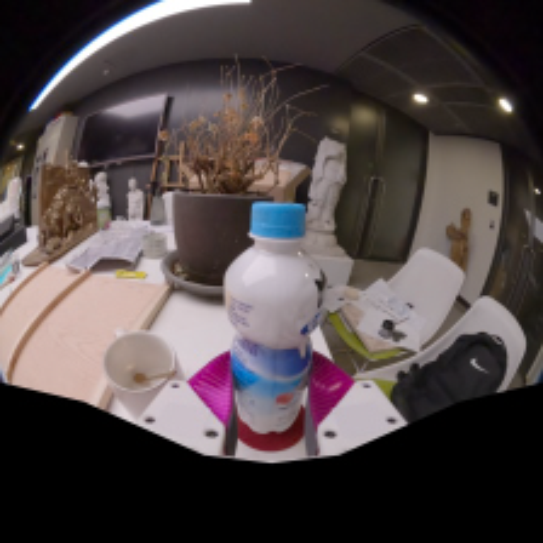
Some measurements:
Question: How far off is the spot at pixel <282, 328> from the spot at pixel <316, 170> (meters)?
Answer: Straight line: 2.25 m.

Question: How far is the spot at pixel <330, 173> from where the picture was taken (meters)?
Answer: About 1.93 m.

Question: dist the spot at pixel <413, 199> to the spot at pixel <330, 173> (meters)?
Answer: About 2.10 m, straight-line.

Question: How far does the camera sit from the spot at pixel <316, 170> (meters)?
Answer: 2.02 m.

